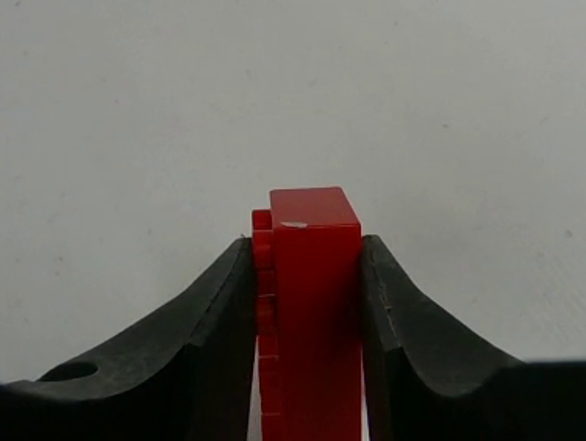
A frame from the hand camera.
In this picture, how far from the camera is the point at 361,343, in millimeters?
143 millimetres
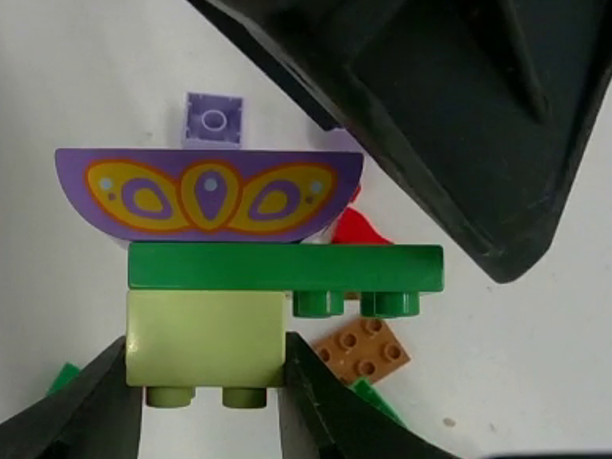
In this picture, how far from the camera is the point at 265,428, in millimeters?
292 millimetres
